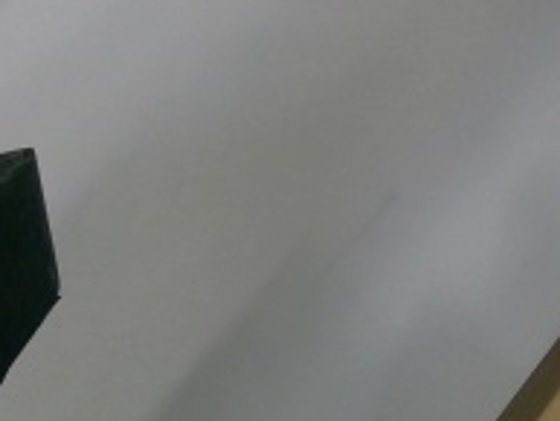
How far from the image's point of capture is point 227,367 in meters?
0.131

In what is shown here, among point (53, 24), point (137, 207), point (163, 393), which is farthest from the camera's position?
point (53, 24)

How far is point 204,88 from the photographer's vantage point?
0.548 feet

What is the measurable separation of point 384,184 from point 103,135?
0.242ft

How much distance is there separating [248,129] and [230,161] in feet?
0.033

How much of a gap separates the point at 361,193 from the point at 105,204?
6.2 cm

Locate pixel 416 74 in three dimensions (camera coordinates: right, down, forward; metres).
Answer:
(0.035, -0.035, 0.159)

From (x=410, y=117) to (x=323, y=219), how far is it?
0.034m

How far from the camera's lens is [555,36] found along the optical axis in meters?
0.158

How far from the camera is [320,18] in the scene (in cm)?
17.3

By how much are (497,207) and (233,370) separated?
0.067 m

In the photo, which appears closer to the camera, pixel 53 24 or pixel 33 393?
pixel 33 393

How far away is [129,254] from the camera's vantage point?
0.147m

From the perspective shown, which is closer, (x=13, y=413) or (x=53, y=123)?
(x=13, y=413)

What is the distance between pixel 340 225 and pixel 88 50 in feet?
0.302

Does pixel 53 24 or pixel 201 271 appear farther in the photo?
pixel 53 24

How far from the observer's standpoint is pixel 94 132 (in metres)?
0.166

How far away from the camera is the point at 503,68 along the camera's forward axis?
0.156 m

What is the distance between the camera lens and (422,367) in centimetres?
12.4

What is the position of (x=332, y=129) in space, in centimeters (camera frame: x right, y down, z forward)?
(1.3, -2.0, 15.5)

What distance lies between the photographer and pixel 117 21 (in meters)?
0.184

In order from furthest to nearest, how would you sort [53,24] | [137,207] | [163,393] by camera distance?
[53,24], [137,207], [163,393]

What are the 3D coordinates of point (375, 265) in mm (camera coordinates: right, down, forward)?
(21, 12, 136)
